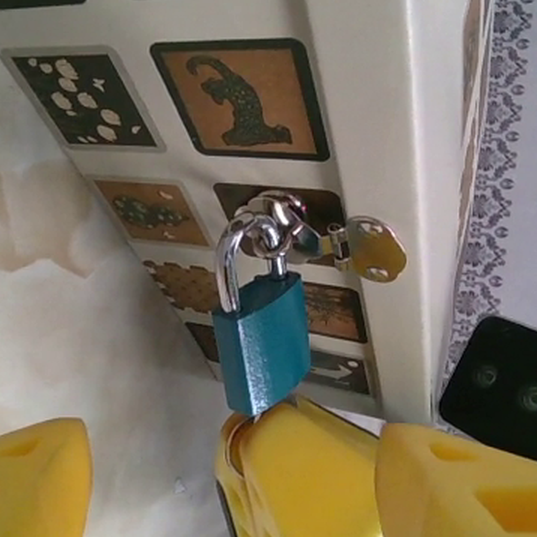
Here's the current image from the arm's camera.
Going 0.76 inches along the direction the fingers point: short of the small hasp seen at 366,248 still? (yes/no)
yes
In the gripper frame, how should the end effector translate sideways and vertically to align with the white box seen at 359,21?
right 0.7 inches and up 2.5 inches
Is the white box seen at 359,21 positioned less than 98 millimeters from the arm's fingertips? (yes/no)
yes
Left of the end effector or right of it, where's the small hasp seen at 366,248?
right
